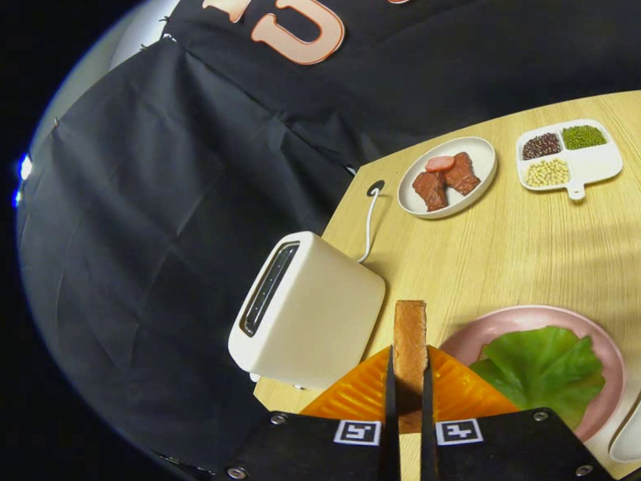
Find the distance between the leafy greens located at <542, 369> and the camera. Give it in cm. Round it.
15
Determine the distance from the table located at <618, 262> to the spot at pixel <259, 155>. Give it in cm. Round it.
114
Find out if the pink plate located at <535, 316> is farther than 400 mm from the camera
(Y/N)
N
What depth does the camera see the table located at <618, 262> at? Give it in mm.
141
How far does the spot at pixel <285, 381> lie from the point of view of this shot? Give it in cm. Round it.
29
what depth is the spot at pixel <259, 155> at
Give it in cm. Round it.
106
